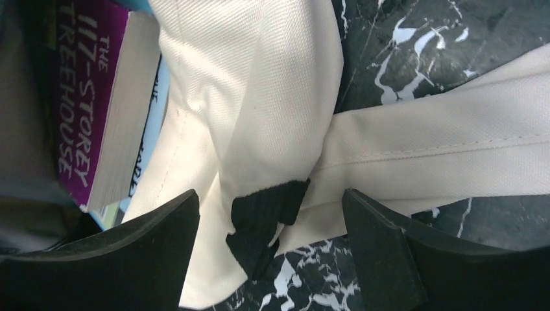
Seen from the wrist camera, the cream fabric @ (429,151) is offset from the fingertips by 7.7 cm to the right.
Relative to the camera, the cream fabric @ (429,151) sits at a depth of 12.6 cm.
